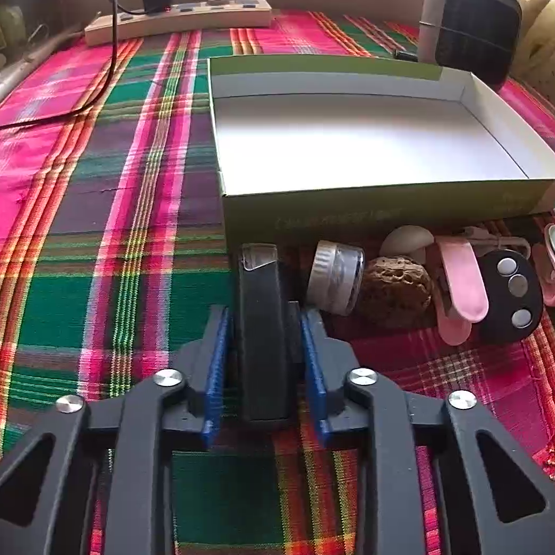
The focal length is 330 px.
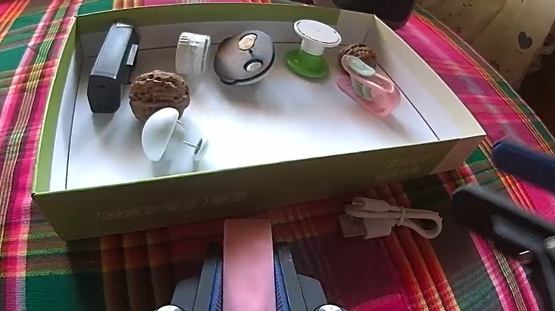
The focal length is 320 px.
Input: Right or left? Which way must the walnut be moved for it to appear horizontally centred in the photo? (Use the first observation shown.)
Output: left
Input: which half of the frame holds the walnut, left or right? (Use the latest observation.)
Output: left
